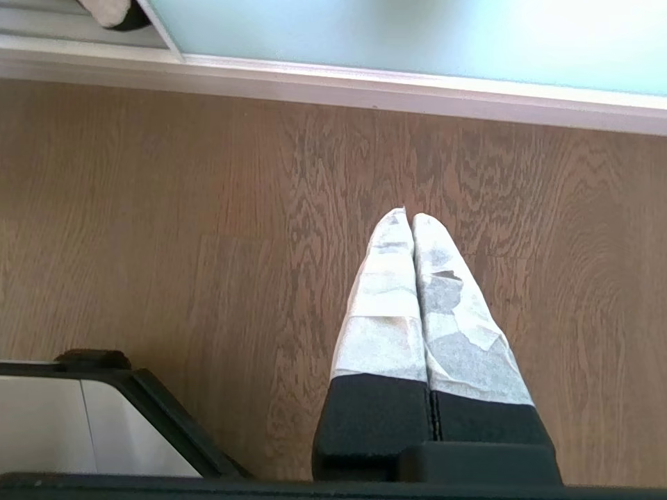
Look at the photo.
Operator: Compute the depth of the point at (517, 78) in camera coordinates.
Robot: 61.0 cm.
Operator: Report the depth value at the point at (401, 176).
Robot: 69.5 cm.
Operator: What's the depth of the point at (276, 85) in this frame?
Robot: 68.6 cm.
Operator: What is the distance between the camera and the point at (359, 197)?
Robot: 69.1 cm.
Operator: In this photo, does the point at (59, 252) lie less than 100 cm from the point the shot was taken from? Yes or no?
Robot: Yes.
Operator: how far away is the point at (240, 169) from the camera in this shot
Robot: 70.4 cm.
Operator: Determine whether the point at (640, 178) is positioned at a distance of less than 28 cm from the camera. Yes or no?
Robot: No.
